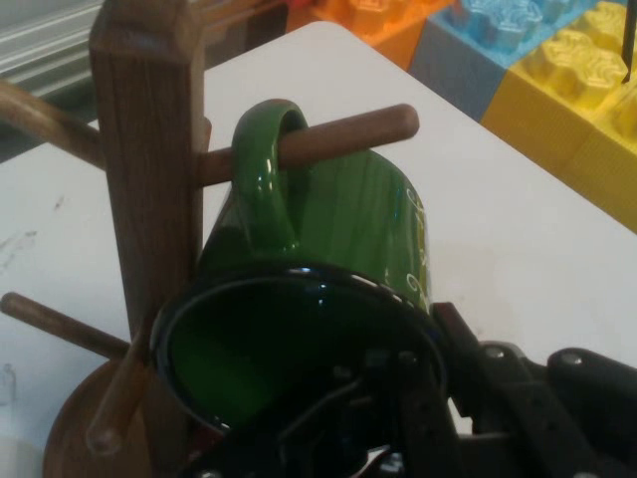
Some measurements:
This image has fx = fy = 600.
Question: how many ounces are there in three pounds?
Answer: there are 48 ounces in three pounds.

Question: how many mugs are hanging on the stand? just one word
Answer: one

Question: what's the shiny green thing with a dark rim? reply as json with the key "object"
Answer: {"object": "mug"}

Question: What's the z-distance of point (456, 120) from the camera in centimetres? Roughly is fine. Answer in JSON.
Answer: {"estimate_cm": 65}

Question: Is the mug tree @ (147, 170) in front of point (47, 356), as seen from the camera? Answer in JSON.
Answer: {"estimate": true}

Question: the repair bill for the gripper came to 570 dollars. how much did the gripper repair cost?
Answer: the gripper repair cost 570 dollars.

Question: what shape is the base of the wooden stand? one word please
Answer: round

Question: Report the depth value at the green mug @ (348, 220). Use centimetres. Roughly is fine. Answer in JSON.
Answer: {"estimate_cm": 17}

